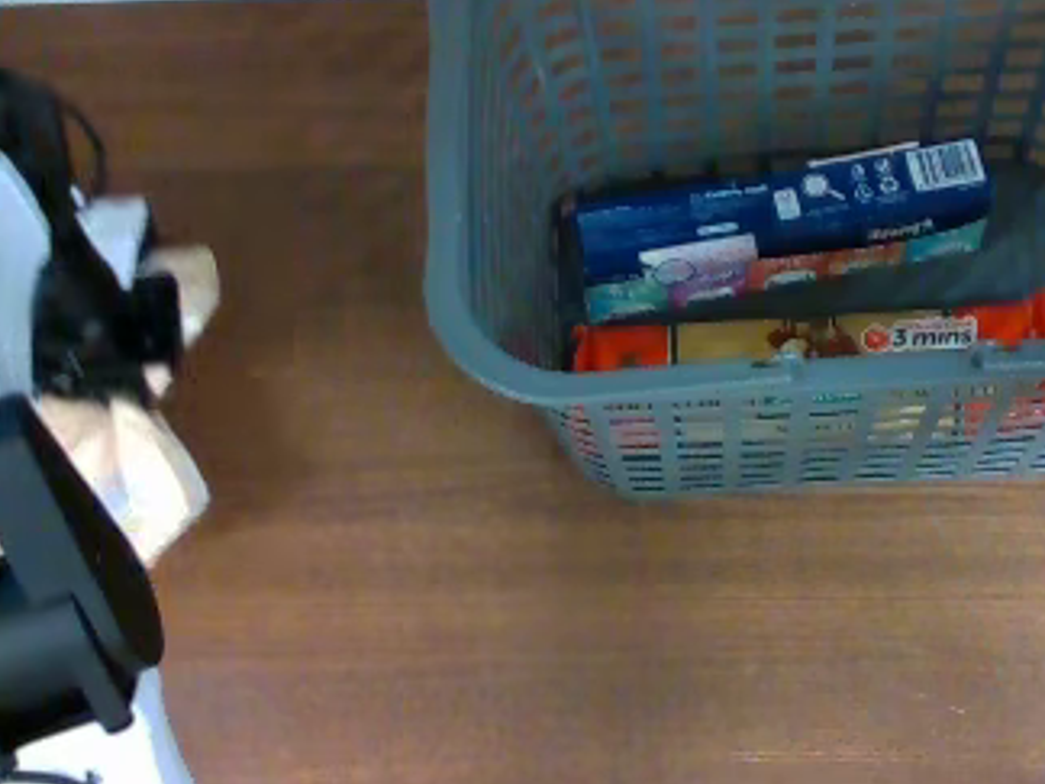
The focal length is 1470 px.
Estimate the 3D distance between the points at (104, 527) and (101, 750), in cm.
8.9
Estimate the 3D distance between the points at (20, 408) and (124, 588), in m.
0.085
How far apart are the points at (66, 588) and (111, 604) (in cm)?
1.7
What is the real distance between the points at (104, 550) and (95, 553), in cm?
1.3
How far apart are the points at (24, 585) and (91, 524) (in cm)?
3.4
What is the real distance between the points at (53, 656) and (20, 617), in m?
0.019
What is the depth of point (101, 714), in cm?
57.5
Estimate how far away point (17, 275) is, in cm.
64.5
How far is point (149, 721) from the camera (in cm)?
60.7
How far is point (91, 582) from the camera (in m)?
0.553
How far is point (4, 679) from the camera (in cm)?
55.9
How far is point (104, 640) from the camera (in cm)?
56.2
